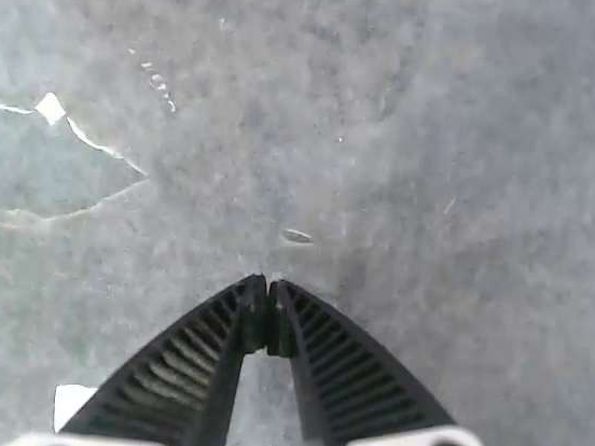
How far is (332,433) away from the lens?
82 millimetres

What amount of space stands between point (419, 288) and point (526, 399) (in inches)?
1.55

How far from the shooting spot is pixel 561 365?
13.2 cm

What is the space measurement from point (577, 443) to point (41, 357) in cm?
14.8

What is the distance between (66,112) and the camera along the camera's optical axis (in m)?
0.144

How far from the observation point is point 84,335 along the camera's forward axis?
140 mm

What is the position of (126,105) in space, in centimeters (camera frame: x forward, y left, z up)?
(14.2, 5.0, 3.5)

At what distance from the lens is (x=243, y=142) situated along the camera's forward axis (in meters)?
0.139

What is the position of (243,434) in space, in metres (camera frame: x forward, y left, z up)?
(0.136, 0.015, -0.058)

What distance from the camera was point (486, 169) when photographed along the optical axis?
0.136m

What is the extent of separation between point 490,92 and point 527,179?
26 millimetres

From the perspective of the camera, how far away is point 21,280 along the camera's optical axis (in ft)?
0.465

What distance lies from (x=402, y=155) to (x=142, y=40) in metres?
0.083

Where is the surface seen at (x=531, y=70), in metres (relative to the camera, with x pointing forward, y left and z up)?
(0.137, -0.065, 0.043)

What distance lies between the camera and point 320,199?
137 mm

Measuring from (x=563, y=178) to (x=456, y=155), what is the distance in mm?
29

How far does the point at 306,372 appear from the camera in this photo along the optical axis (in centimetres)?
9.6

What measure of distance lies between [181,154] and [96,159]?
1.00 inches
